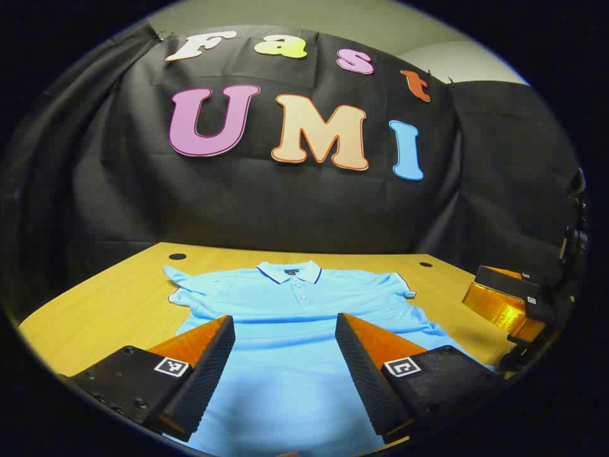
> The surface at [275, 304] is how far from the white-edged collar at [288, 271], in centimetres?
17.6 cm.
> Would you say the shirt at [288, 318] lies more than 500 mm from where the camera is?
No.
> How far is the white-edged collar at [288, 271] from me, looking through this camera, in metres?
0.509 m.
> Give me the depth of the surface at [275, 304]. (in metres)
0.337 m.
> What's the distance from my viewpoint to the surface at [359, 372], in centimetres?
7.7 cm.
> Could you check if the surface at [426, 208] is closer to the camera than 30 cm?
No.
